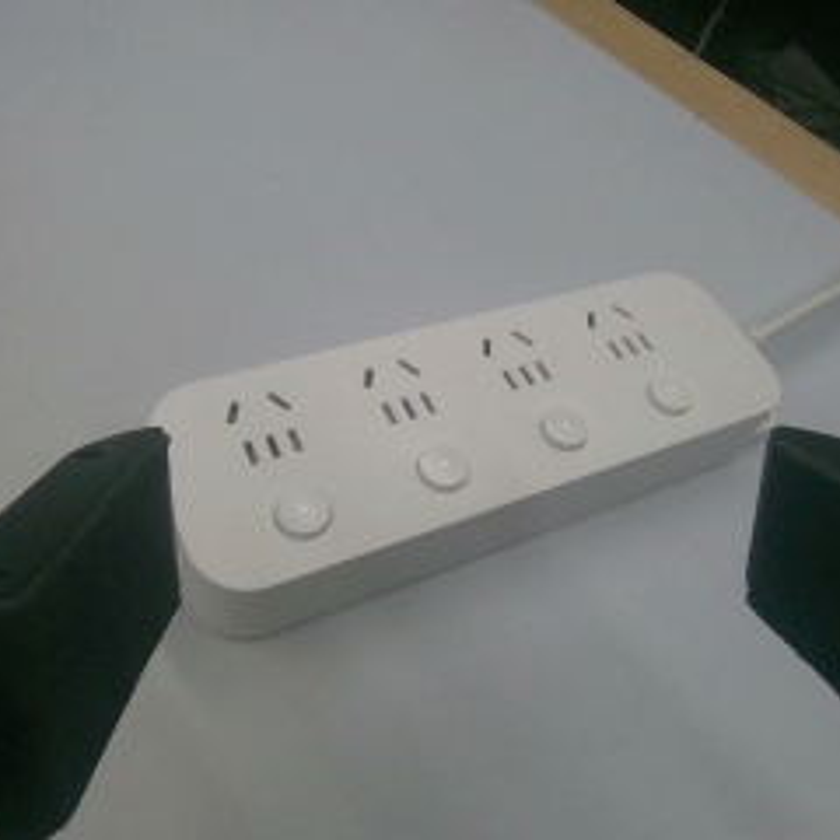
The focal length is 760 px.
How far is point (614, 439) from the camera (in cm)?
23.0
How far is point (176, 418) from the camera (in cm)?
21.0
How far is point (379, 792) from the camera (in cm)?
19.3
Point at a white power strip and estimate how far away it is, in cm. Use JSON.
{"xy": [379, 456], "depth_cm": 21.3}
